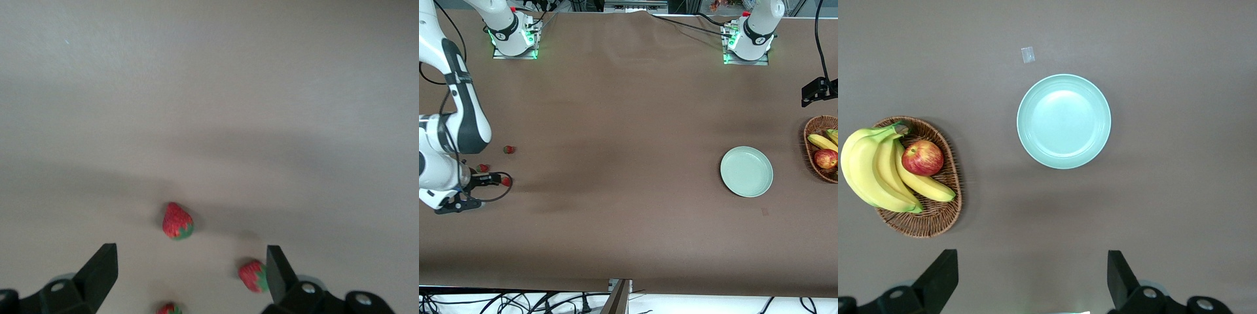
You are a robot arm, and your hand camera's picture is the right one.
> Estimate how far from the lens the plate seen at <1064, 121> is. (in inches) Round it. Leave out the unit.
22
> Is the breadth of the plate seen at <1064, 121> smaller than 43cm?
yes
